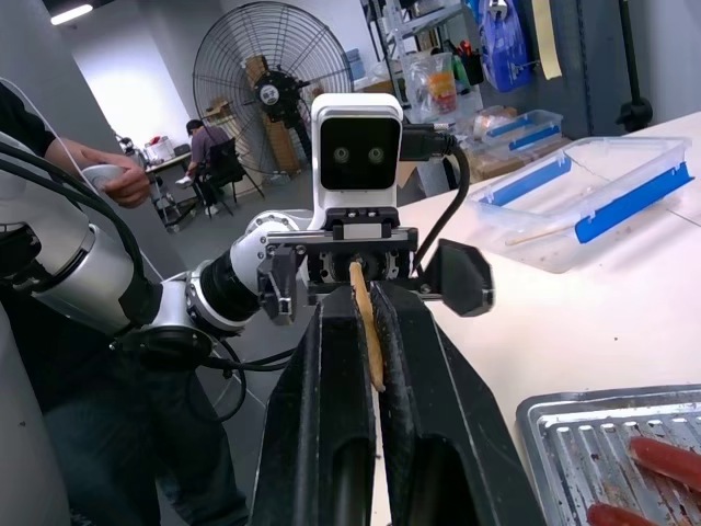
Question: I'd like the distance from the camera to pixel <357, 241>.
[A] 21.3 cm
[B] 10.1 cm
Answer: [A] 21.3 cm

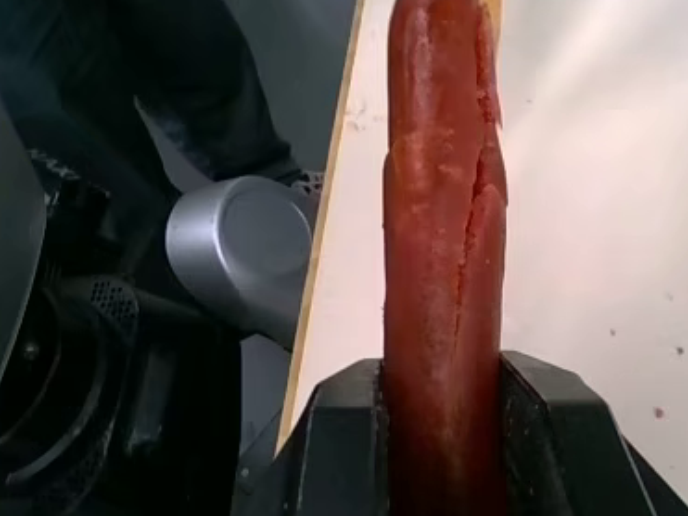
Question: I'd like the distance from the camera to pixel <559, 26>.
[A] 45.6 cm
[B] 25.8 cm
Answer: [B] 25.8 cm

